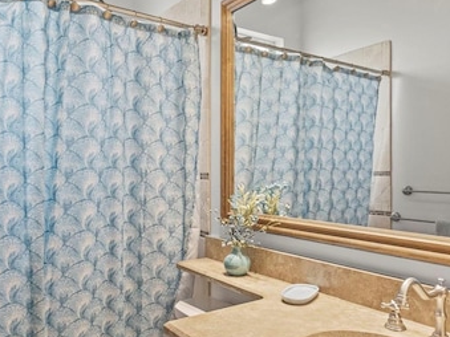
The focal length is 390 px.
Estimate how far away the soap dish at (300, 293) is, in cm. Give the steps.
Edges: (281, 294), (318, 294)
Real size: about 11.2 cm
Apparent size = 318 - 281 = 37 px
Depth = focal length * real size / apparent size = 390 * 11.2 / 37 = 118.1 cm
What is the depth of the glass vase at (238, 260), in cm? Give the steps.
Edges: (236, 247), (236, 277)
Real size: about 11.0 cm
Apparent size = 277 - 247 = 30 px
Depth = focal length * real size / apparent size = 390 * 11.0 / 30 = 143.0 cm
